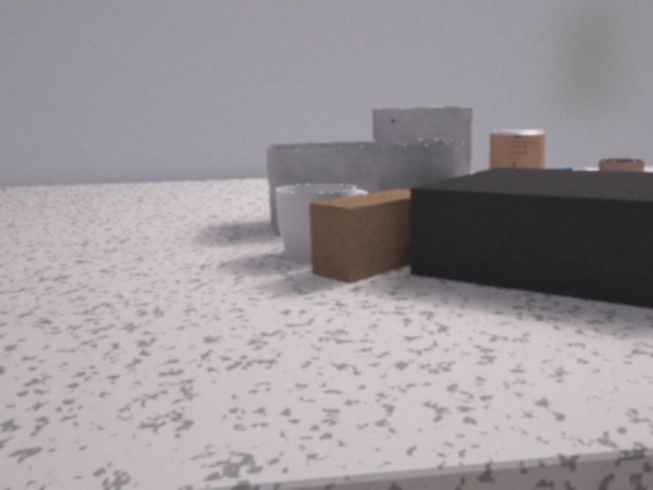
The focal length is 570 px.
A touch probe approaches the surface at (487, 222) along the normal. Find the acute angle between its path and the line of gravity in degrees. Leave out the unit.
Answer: 90
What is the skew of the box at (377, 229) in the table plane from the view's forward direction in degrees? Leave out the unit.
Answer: 48
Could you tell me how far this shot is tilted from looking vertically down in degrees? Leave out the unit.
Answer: 77
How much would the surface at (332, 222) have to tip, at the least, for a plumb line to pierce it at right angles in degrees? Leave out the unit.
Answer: 90
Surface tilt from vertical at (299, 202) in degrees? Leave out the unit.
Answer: 1
